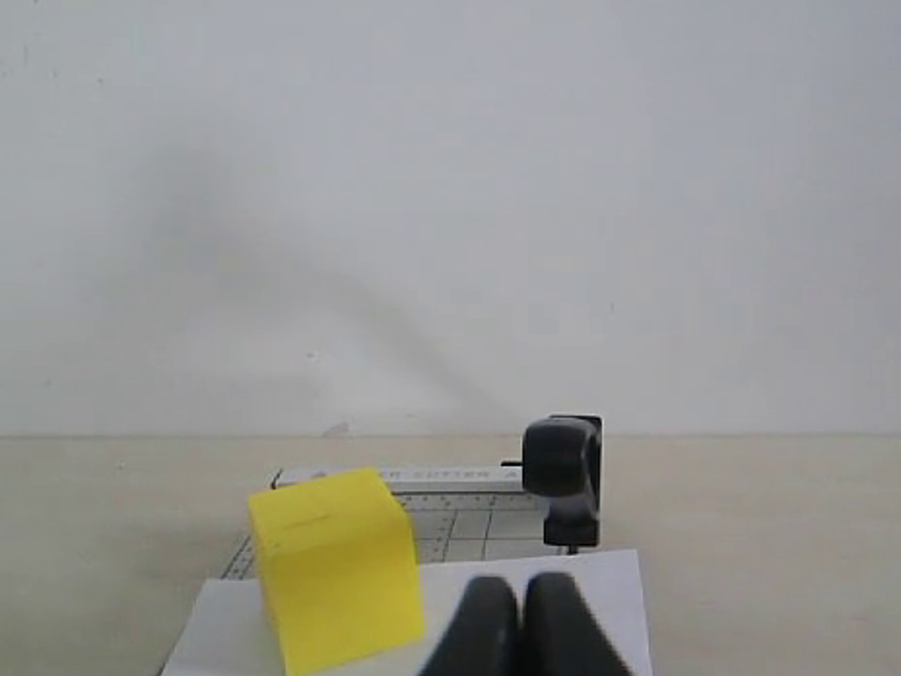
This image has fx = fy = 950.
With the gripper camera view in mind, would the yellow cube seen at <331, 535> be wider than 3.8 inches?
Answer: no
Would the paper seen at <224, 671> have to shift to the right or to the left to be centred horizontally in the shot?
Answer: right
In the image, going from the yellow cube seen at <331, 535> to the paper seen at <224, 671>, is the direction up or down?
Answer: down
